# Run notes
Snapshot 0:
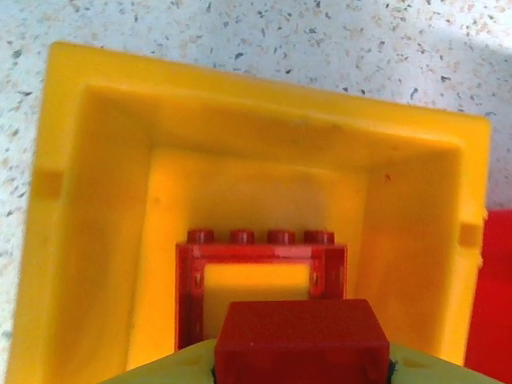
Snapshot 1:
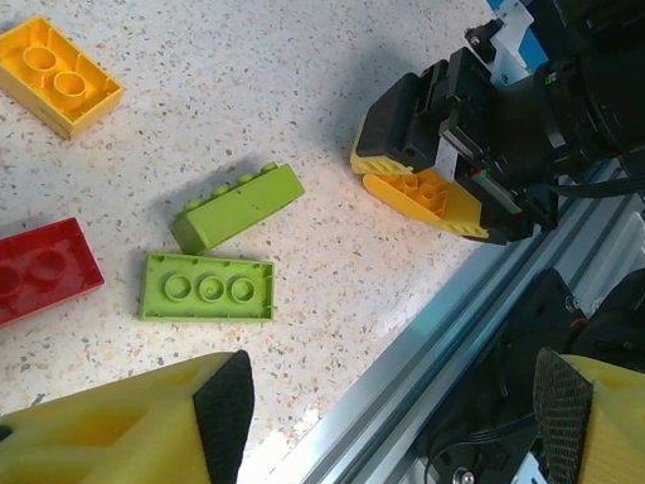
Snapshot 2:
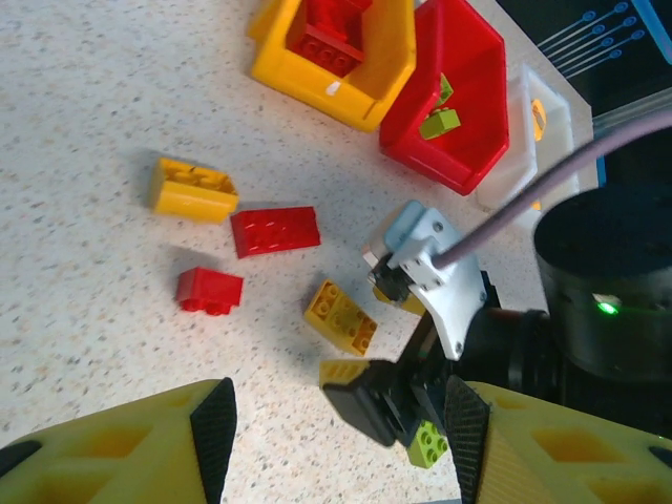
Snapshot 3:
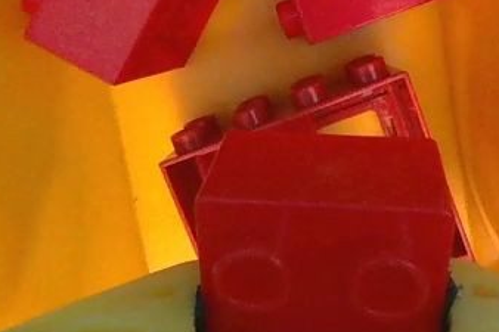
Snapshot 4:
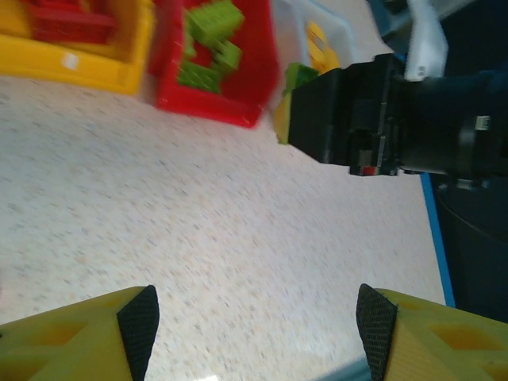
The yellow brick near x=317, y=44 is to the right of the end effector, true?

yes

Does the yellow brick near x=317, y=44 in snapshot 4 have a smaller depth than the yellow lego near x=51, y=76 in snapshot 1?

no

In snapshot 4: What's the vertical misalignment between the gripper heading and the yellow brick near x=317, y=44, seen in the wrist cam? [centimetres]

6.0 cm up

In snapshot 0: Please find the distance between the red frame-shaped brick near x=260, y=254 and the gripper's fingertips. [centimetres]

6.3 cm

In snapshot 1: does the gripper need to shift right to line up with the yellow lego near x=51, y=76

no

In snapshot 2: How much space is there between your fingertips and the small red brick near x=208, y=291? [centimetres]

17.2 cm

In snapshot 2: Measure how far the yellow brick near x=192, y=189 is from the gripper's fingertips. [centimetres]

18.9 cm

